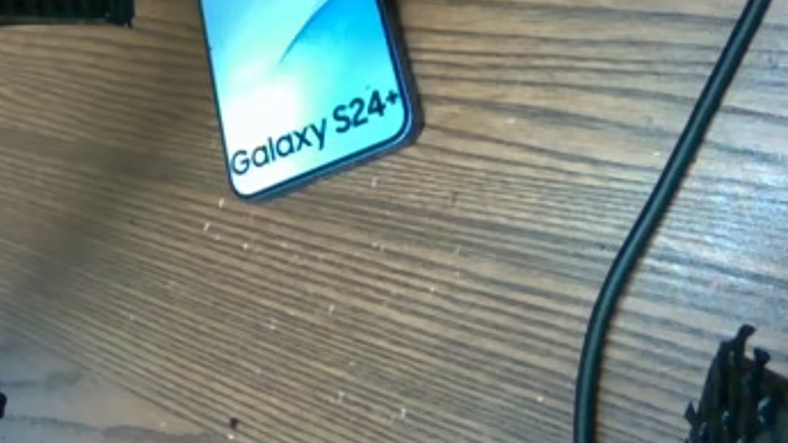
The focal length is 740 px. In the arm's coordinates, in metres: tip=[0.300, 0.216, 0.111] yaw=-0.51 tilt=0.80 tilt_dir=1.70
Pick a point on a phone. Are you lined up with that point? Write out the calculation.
Phone: at (311, 76)
Spot straight below the gripper: (583, 323)
Gap right in the picture ≈ -0.084 m
Gap up in the picture ≈ 0.077 m
Picture right, in the arm's axes = (cos(yaw), sin(yaw)) = (cos(-0.51), sin(-0.51)) = (0.873, -0.488)
Picture up, in the arm's axes = (-sin(yaw), cos(yaw)) = (0.488, 0.873)
Move = gap right × picture right + gap up × picture up = -0.084 × (0.873, -0.488) + 0.077 × (0.488, 0.873) = (-0.036, 0.108) m
Goal = tip + move = (0.300, 0.216) + (-0.036, 0.108) = (0.264, 0.324) m
Distance to move = √((-0.036)² + 0.108²) = 0.114 m
Lined up (within 0.02 m)? 0.114 ≥ 0.02, so no
